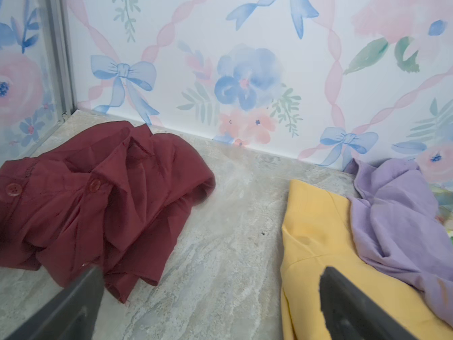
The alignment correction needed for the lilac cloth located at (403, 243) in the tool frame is 293 millimetres to the right and 183 millimetres down.
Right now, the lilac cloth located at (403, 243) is 389 millimetres from the gripper tips.
